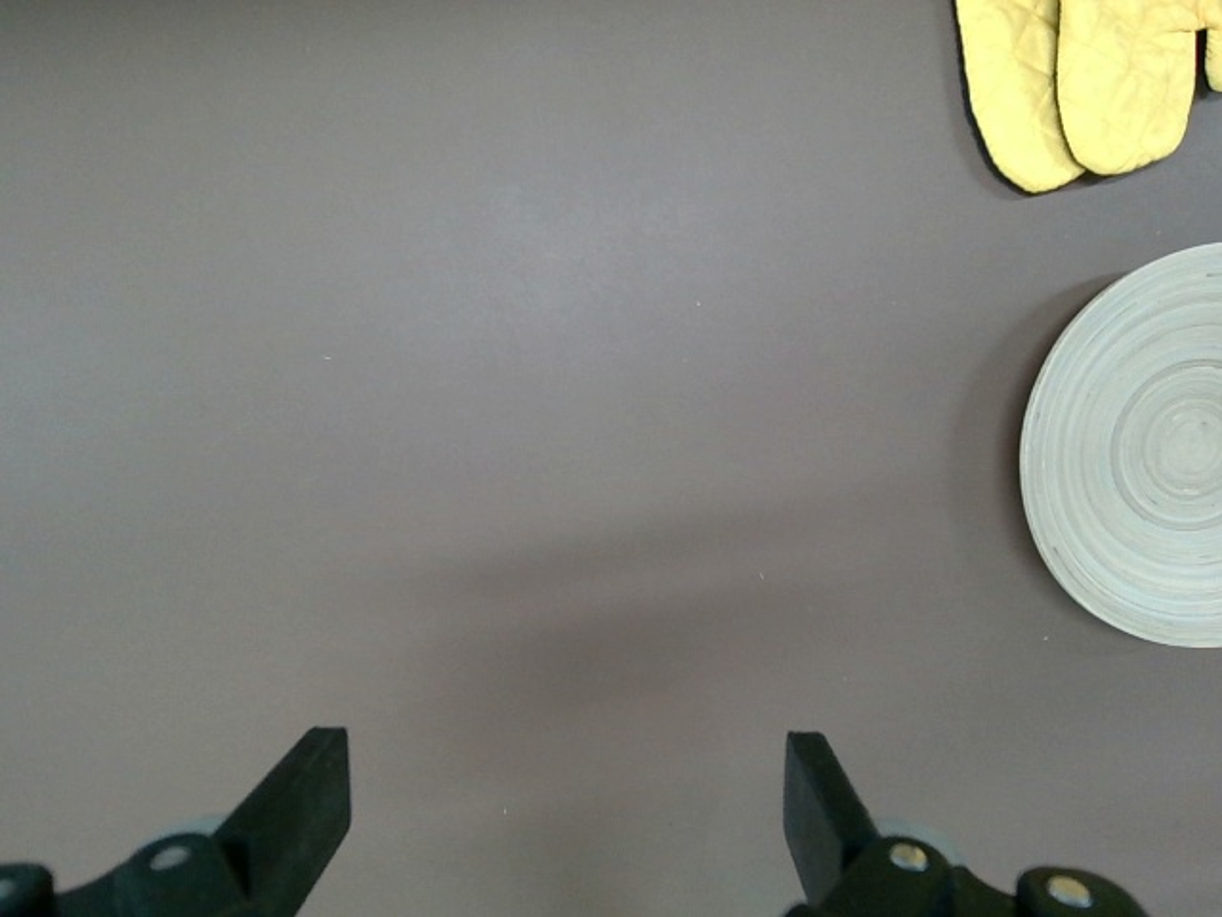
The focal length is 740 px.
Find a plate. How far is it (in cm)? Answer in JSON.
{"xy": [1121, 425], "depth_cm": 55.1}
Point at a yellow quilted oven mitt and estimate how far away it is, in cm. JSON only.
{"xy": [1007, 37], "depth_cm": 52.1}
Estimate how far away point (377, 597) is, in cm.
57.2
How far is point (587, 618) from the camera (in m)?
0.575
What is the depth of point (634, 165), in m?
0.534
